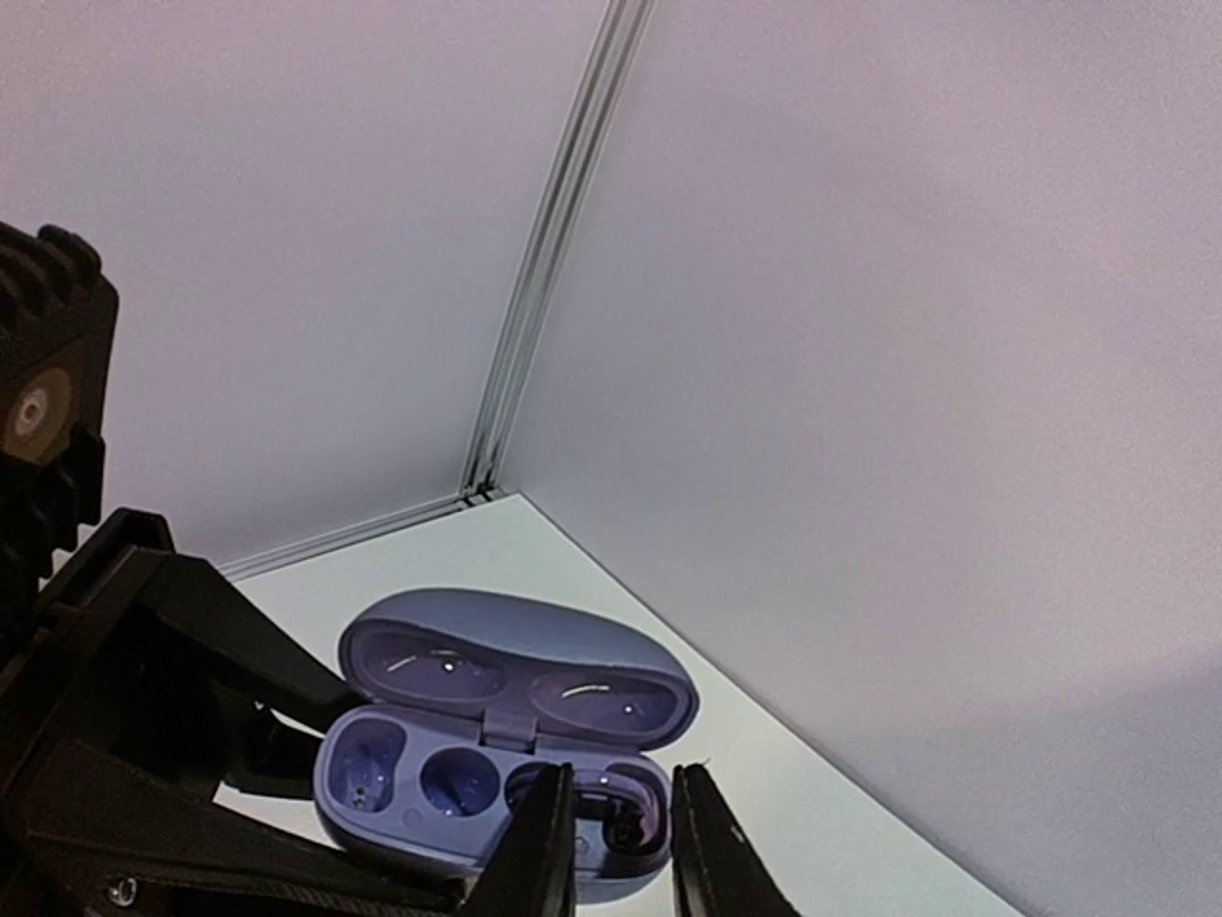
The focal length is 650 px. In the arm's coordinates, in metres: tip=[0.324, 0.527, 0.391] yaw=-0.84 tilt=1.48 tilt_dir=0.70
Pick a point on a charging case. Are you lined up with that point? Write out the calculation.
Charging case: at (489, 686)
Going straight down, the gripper lands at: (616, 801)
Offset right in the picture ≈ -0.023 m
Offset up in the picture ≈ 0.019 m
Picture right, in the arm's axes = (cos(yaw), sin(yaw)) = (cos(-0.84), sin(-0.84)) = (0.667, -0.745)
Picture up, in the arm's axes = (-sin(yaw), cos(yaw)) = (0.745, 0.667)
Move = offset right * picture right + offset up * picture up = -0.023 * (0.667, -0.745) + 0.019 * (0.745, 0.667) = (-0.001, 0.030) m
Goal = tip + move = (0.324, 0.527) + (-0.001, 0.030) = (0.323, 0.557) m
Length of the move = sqrt((-0.001)^2 + 0.030^2) = 0.030 m
Lined up (within 0.02 m)? 0.030 >= 0.02, so no
